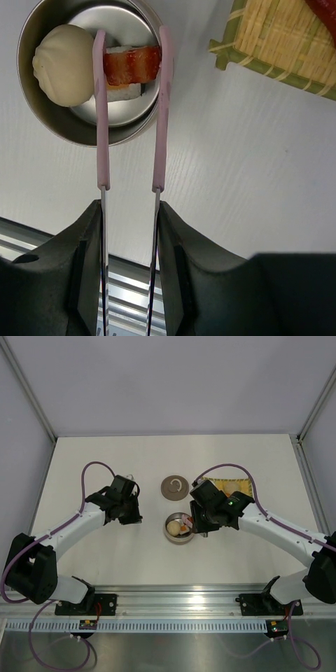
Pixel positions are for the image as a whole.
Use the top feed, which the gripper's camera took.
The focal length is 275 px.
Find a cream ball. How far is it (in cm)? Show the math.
Position in the image: (64, 64)
Endpoints: (62, 24), (62, 106)
Apparent size = 106 - 24 = 82 px
True size: about 5.6 cm
Distance from the camera = focal length * true size / apparent size = 275 * 5.6 / 82 = 18.8 cm
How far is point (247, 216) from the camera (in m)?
0.270
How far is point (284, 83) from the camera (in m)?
0.219
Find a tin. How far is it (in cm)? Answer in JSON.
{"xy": [71, 134], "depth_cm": 22.2}
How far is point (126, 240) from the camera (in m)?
0.309
